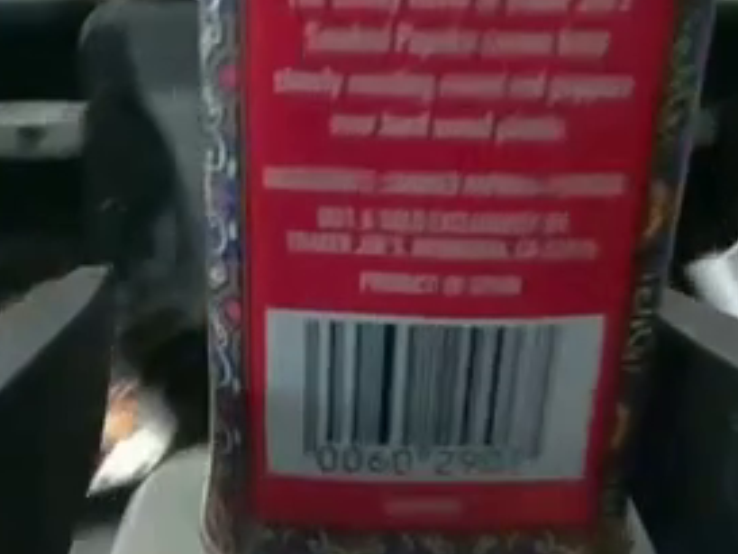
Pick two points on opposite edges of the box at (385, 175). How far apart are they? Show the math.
Actual span ~ 4.2 cm
Edges: (206, 175), (682, 175)
Apparent span = 682 - 206 = 476 px
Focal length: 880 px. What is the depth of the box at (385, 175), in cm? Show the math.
Distance from the camera = focal length * actual span / apparent span = 880 * 4.2 / 476 = 7.8 cm
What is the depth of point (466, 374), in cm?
8.3
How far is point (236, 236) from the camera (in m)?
0.081
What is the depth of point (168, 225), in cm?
18.0
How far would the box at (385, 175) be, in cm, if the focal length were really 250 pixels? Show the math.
Distance from the camera = focal length * actual span / apparent span = 250 * 4.2 / 476 = 2.2 cm
